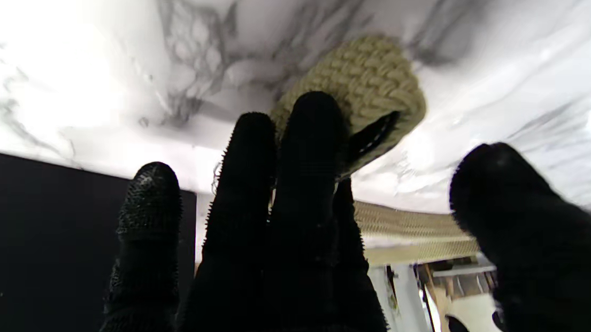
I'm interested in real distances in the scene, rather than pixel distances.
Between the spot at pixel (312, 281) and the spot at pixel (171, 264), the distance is 5.5 cm.
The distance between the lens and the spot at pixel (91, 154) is 14.7 cm.
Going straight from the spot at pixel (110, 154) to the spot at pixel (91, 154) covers 1.0 cm.
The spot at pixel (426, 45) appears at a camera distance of 10.9 cm.
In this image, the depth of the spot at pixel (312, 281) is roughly 6.5 cm.
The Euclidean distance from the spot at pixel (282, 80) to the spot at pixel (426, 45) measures 5.4 cm.
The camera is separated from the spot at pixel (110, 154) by 14.9 cm.
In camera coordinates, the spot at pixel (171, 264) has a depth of 9.6 cm.
